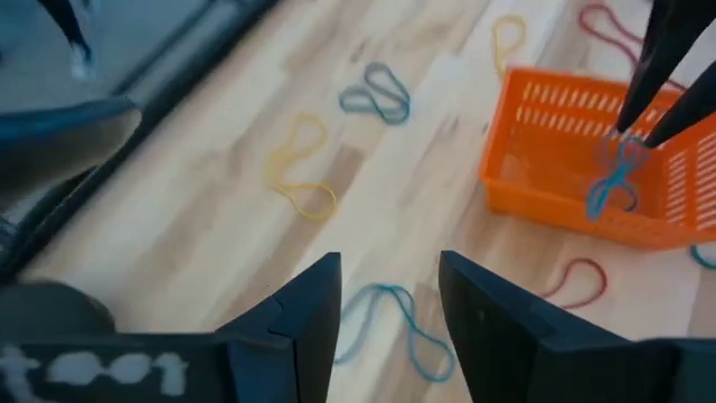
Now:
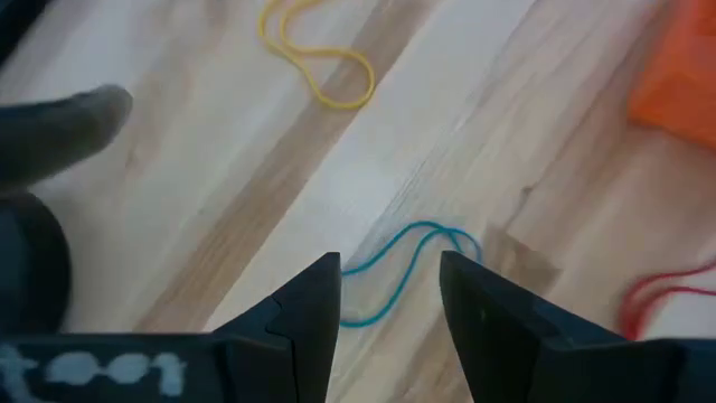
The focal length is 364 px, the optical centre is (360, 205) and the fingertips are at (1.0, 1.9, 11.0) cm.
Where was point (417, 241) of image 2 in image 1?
[372, 299]
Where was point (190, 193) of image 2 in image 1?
[214, 282]
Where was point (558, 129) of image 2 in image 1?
[451, 219]
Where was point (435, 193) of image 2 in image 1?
[381, 265]
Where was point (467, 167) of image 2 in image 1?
[399, 247]
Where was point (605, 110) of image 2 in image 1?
[477, 206]
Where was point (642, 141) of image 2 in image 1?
[501, 222]
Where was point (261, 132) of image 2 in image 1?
[264, 238]
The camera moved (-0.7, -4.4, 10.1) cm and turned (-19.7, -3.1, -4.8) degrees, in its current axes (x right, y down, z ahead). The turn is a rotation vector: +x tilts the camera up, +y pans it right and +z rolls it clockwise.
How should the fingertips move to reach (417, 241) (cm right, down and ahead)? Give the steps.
Match in image 1: (372, 299)
Lens distortion: small
With the camera's turn undone = (372, 299) rotated by (19.7, 3.1, 4.8) degrees = (389, 173)
Disparity in y = 173 - 241 = -68 px
Pixels from centre = 173 - 205 = -32 px
Depth = (focal length * move down - pixels from centre * move ahead) / disparity = (364 * (-4.4) - (-32) * 10.1) / (-68) = (-1601.6 - (-323.2)) / (-68) = -1278.4 / (-68) = 18.8 cm
Right of the camera = (x - centre x) * depth / focal length = (417 - 360) * 18.8 / 364 = 2.9 cm
Down from the camera = (y - centre y) * depth / focal length = (241 - 205) * 18.8 / 364 = 1.9 cm
Offset = (right, down, depth) - fingertips = (2.9, 1.9, 18.8) - (1.0, 1.9, 11.0) = (1.9, 0.0, 7.8) cm
Would the fingertips close on that exact spot? no
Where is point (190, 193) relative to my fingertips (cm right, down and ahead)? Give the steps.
Match in image 1: (214, 282)
Lens distortion: small
With the camera's turn undone = (214, 282) rotated by (19.7, 3.1, 4.8) degrees = (237, 144)
Disparity in y = 144 - 193 = -49 px
Pixels from centre = 144 - 205 = -61 px
Depth = (focal length * move down - pixels from centre * move ahead) / disparity = (364 * (-4.4) - (-61) * 10.1) / (-49) = (-1601.6 - (-616.1)) / (-49) = -985.5 / (-49) = 20.1 cm
Right of the camera = (x - centre x) * depth / focal length = (190 - 360) * 20.1 / 364 = -9.4 cm
Down from the camera = (y - centre y) * depth / focal length = (193 - 205) * 20.1 / 364 = -0.7 cm
Offset = (right, down, depth) - fingertips = (-9.4, -0.7, 20.1) - (1.0, 1.9, 11.0) = (-10.4, -2.6, 9.1) cm
Would the fingertips close on that exact spot? no
